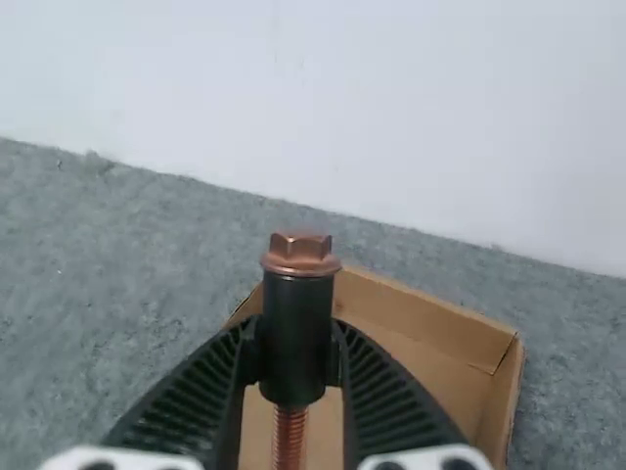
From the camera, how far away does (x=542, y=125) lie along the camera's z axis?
308mm

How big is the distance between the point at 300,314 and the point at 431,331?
201 mm

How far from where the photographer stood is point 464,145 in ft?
1.100

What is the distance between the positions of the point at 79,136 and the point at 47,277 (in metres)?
0.193

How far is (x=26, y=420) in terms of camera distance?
0.857 feet

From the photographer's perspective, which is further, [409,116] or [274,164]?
[274,164]

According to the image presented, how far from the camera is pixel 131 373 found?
0.284 metres

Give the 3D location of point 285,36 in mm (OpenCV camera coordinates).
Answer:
(-28, -149, 331)

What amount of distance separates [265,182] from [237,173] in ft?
0.100

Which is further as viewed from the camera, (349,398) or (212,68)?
(212,68)

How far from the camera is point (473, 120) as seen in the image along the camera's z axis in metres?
0.322

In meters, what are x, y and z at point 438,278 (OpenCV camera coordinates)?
(0.092, 0.034, 0.349)

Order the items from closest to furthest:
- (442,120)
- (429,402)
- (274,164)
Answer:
(429,402), (442,120), (274,164)

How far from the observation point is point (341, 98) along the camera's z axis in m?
0.346

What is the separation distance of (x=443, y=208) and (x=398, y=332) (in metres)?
0.125

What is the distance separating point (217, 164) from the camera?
0.430 m

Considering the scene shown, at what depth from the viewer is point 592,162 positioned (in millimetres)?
311

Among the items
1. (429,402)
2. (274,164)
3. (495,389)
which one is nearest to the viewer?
(429,402)

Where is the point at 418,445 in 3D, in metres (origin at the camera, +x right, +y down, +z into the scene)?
(0.017, 0.037, 0.078)

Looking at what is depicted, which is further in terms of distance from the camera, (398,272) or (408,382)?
(398,272)

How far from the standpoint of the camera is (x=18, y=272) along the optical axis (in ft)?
1.154

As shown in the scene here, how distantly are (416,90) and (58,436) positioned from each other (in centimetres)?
32.0

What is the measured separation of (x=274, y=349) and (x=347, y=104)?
0.270 metres
